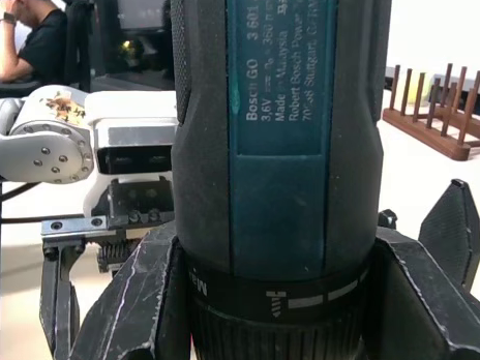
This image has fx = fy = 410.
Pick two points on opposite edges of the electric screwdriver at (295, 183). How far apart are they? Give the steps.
True size ≈ 3.4 cm
Opposite edges: (174, 183), (379, 183)
Size in the image = 379 - 174 = 205 px
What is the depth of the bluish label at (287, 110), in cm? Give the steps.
True size ≈ 1.5 cm
Opposite edges: (230, 110), (330, 110)
Size in the image = 330 - 230 = 100 px
Distance from the camera = focal length · true size / size in the image = 410 · 1.5 / 100 = 6.2 cm
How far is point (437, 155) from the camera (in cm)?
56.3
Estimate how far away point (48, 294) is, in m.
0.169
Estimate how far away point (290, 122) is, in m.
0.061
